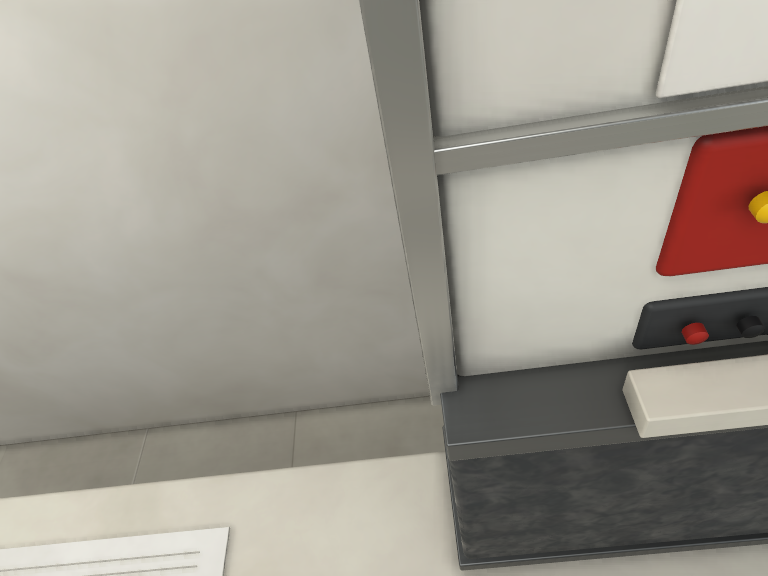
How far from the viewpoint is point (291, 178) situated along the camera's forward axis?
1.337 metres

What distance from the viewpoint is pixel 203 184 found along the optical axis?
134.0 cm

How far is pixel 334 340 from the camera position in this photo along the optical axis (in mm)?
1825

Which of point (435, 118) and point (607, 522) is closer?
point (435, 118)

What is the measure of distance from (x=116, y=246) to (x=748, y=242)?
143.0 cm

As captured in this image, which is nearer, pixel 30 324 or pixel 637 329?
pixel 637 329

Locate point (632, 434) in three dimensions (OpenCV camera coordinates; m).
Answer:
(0.269, 0.159, 0.601)

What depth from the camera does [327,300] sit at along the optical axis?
5.494 feet

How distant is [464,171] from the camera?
1.437 feet

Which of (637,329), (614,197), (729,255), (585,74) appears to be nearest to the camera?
(585,74)

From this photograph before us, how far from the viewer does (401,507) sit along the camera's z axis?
1.027m

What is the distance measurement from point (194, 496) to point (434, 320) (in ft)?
2.620

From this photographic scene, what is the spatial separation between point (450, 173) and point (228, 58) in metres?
0.851

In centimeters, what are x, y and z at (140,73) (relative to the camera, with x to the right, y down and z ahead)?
(-49.5, -43.6, 112.9)

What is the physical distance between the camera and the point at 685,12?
0.344 metres

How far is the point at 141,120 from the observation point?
1207 mm

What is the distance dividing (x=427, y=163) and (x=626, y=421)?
0.373 meters

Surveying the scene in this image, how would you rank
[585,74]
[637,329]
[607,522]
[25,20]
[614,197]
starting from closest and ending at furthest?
[585,74]
[614,197]
[637,329]
[607,522]
[25,20]

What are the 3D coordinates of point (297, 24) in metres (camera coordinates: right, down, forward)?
(-0.167, -0.507, 1.070)

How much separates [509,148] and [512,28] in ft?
0.267

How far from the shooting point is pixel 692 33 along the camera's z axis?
0.354 m

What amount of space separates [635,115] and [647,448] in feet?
1.355

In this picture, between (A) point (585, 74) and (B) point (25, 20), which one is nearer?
(A) point (585, 74)
